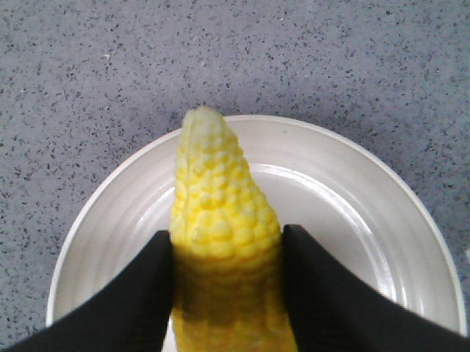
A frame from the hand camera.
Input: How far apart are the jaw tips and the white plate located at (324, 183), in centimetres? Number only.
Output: 9.7
